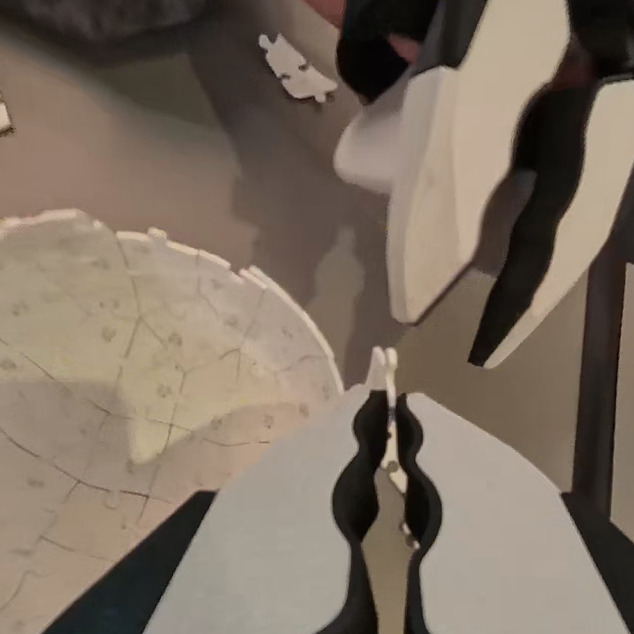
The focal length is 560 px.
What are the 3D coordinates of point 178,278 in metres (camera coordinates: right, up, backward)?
(-0.039, 0.008, -0.179)

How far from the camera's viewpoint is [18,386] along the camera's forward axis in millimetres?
164

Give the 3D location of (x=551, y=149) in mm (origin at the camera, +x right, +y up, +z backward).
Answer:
(70, 46, -170)

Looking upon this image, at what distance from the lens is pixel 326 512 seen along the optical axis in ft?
0.279

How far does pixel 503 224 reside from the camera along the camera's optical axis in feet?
0.673

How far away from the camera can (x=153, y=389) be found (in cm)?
18.4

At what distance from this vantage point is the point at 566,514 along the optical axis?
0.080 metres

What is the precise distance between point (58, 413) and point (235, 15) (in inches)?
10.24

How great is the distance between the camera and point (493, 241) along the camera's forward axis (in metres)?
0.215

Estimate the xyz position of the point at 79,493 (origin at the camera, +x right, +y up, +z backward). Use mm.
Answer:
(-69, -54, -168)

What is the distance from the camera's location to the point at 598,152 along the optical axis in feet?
0.535

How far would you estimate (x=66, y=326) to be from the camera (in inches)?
6.74

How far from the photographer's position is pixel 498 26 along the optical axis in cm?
14.0

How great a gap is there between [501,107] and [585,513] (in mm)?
100
